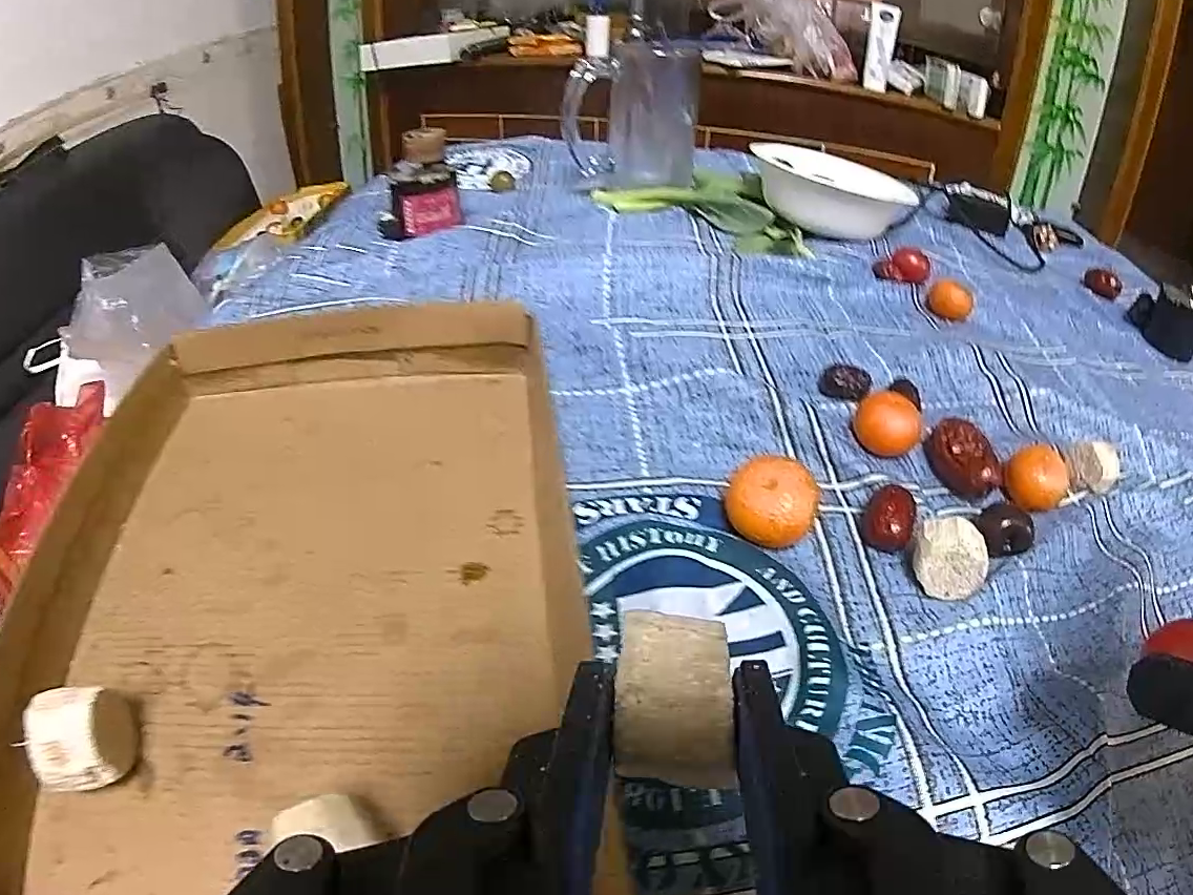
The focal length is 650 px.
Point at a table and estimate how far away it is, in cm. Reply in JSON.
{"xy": [1148, 392], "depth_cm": 39.1}
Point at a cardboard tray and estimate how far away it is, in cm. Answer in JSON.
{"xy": [308, 539], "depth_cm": 22.3}
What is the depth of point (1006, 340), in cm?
41.0
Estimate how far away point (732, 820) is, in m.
0.173
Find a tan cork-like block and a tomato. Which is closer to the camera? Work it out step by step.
Tan cork-like block: pixel (672, 695), depth ≈ 11.2 cm
Tomato: pixel (1190, 644), depth ≈ 13.3 cm
Depths: 11.2 < 13.3
Answer: tan cork-like block
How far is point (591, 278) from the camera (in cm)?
38.8
